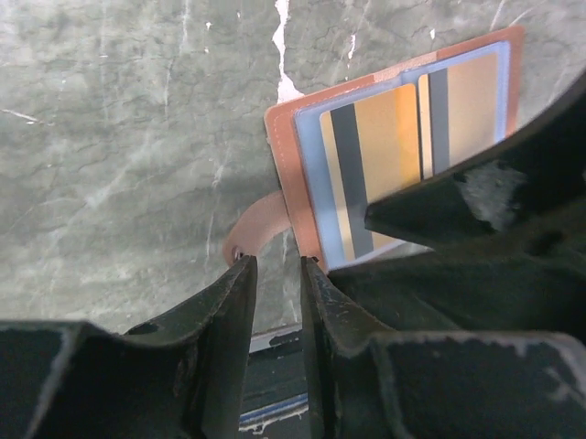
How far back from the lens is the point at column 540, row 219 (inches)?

The camera sees the point at column 540, row 219 at a depth of 3.7 in.

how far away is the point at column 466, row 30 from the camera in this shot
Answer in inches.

From the lens, the point at column 466, row 30 is about 7.5 in away.

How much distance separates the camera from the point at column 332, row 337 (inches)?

Seen from the camera, the point at column 332, row 337 lies at a depth of 2.7 in.

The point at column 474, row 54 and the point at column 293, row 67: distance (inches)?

From the point at column 474, row 54 to the point at column 293, row 67 it is 4.1 in.

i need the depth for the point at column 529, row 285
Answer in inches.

From the look of it, the point at column 529, row 285 is 3.7 in from the camera.

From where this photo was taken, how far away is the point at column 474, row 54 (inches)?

In camera coordinates, the point at column 474, row 54 has a depth of 7.5 in.

